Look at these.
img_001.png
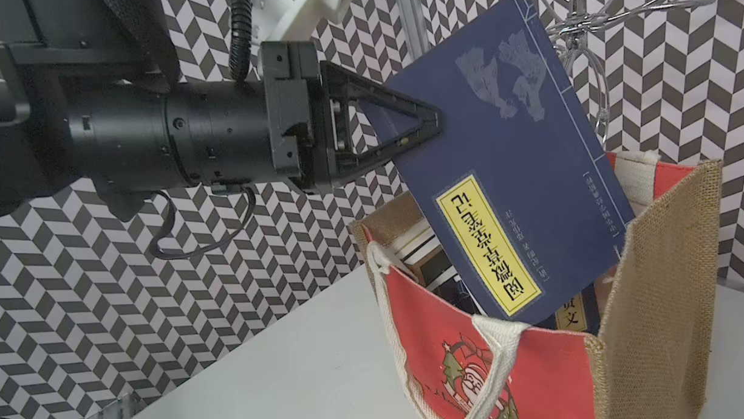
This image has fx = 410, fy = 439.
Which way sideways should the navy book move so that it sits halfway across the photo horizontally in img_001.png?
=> left
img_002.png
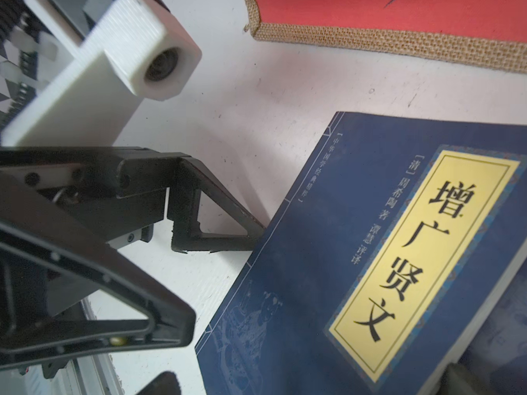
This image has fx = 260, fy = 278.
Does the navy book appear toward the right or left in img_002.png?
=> right
